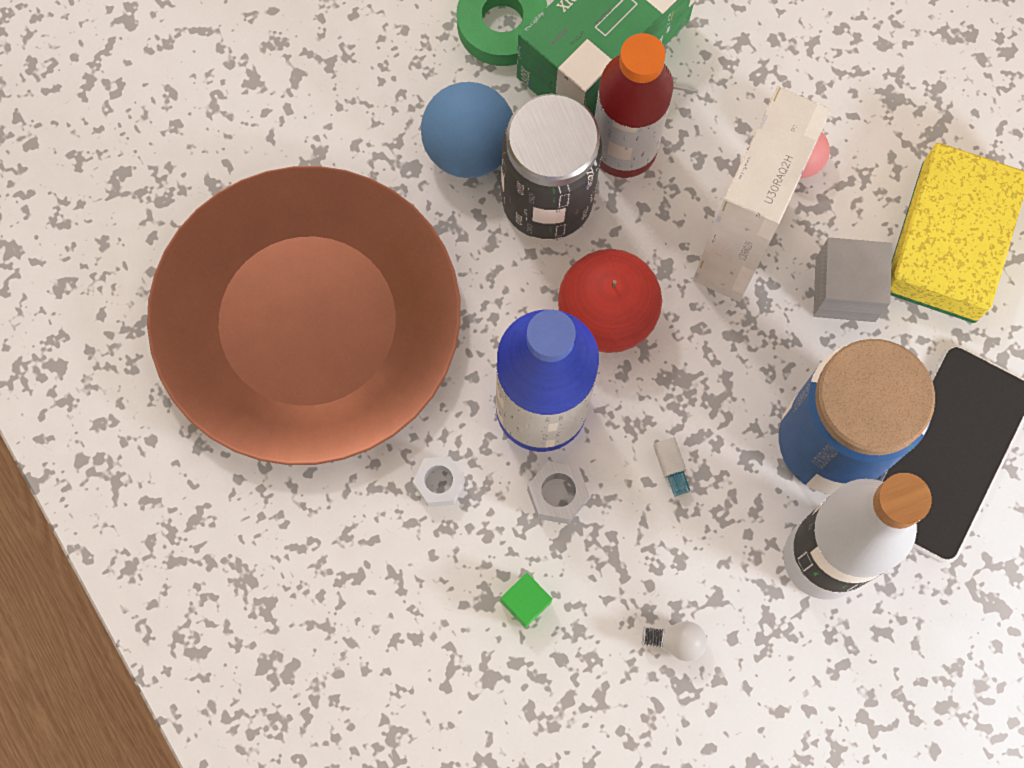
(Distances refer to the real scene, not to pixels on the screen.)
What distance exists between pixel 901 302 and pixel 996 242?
0.263 ft

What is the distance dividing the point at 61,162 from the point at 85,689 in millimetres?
868

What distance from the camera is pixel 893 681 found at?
113.8cm

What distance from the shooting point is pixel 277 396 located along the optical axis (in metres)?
1.18

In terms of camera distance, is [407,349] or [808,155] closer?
[808,155]

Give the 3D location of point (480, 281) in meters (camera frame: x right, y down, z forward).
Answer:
(-0.023, -0.076, 1.208)

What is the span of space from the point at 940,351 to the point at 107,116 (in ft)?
2.14

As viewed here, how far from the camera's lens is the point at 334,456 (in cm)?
114.9

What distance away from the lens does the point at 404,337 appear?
1.19 metres

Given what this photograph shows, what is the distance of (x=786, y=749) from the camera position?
1.12m

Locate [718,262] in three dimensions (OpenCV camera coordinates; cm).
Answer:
(14.7, -8.6, 115.2)

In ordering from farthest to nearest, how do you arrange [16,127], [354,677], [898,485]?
[16,127] → [354,677] → [898,485]

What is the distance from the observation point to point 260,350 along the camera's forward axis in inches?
46.77

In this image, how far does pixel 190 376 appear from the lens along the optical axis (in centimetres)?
117.0

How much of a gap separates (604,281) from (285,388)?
245mm

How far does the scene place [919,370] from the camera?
3.446 feet

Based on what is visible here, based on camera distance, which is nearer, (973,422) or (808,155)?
(808,155)
